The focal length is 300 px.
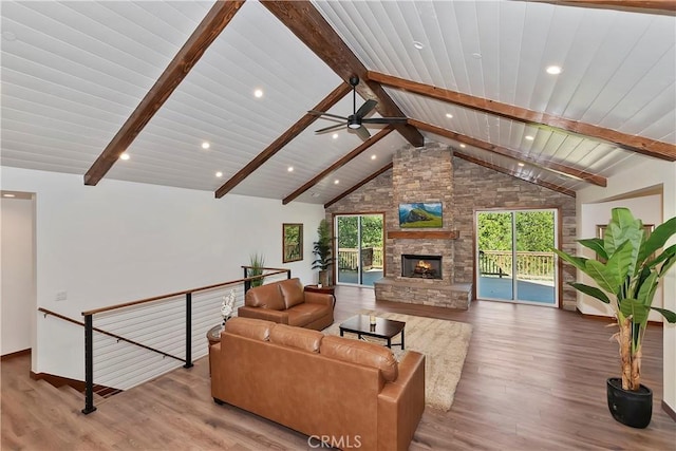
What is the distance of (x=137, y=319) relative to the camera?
17.8 ft

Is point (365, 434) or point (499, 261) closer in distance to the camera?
point (365, 434)

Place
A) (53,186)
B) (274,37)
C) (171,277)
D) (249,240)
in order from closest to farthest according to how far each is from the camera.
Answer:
(274,37) → (53,186) → (171,277) → (249,240)

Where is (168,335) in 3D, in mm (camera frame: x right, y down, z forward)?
(-3280, 2125, 5898)

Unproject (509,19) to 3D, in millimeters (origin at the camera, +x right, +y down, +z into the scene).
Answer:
(1168, -1401, 2074)

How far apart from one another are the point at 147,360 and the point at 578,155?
7.88 m

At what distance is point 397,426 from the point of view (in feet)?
7.41

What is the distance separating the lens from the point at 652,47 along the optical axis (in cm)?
182

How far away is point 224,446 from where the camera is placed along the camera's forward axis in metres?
2.64

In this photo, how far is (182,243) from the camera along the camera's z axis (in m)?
6.22

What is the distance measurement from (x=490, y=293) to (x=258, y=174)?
6699mm

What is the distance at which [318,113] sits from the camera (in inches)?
158

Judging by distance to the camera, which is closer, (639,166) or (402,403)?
(402,403)

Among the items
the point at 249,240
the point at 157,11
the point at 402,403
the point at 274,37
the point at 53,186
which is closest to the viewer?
the point at 402,403

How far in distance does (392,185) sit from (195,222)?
573 cm

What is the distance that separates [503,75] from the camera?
112 inches

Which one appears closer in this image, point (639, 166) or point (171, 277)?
point (639, 166)

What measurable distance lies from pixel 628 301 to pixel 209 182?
6.68 metres

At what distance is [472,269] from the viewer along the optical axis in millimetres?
8156

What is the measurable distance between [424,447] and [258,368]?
1.63 m

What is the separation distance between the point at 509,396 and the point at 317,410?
2.30m

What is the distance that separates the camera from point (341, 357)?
2.51m

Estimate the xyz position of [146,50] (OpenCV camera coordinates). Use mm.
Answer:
(-1997, -1827, 3176)
